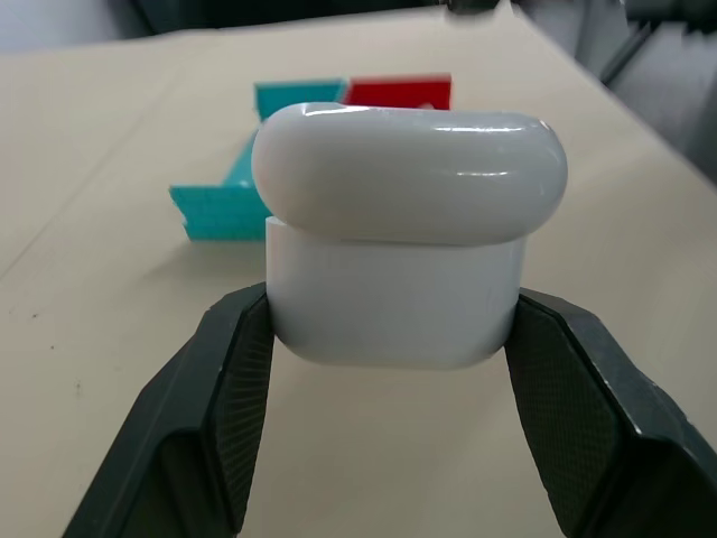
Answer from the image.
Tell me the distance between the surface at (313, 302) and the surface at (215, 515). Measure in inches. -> It comes to 1.5 in.
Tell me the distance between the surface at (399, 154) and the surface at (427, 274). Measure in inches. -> It comes to 0.9 in.
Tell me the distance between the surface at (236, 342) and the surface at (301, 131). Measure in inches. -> It comes to 1.4 in.
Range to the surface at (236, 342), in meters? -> Maybe 0.073 m.
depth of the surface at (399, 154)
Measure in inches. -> About 2.8 in.
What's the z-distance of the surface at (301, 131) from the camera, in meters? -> I'd estimate 0.073 m.
